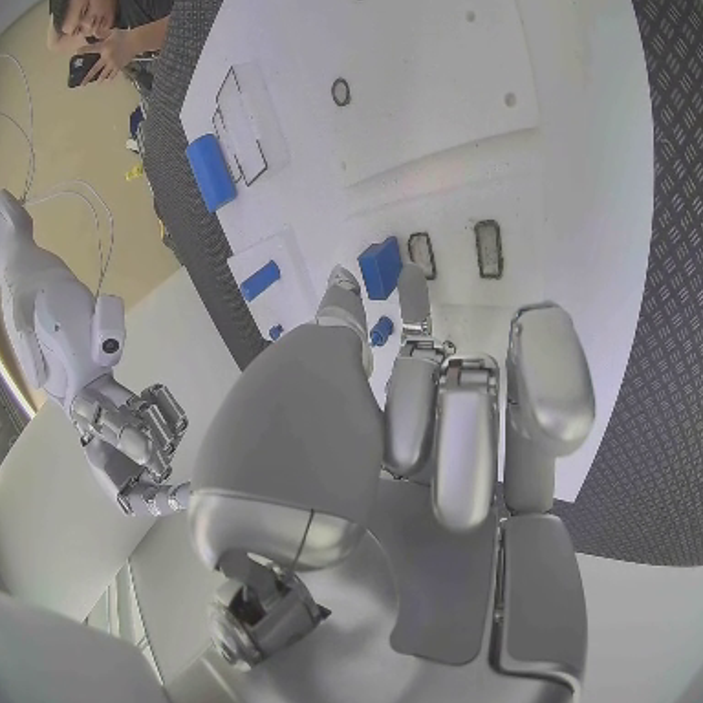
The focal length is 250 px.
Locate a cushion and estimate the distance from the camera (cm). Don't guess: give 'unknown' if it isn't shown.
unknown
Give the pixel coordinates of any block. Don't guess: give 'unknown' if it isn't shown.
(378, 270)
